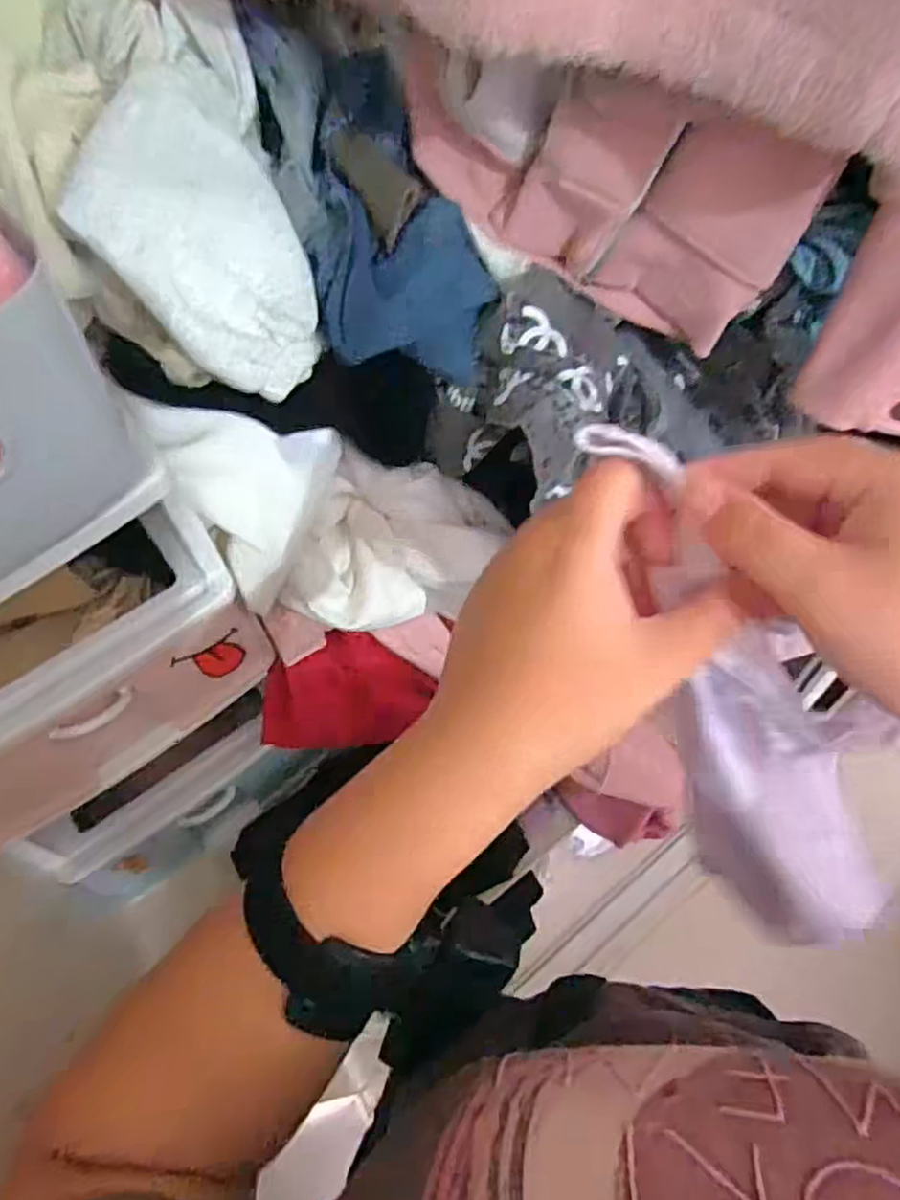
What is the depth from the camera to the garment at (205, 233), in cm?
45.4
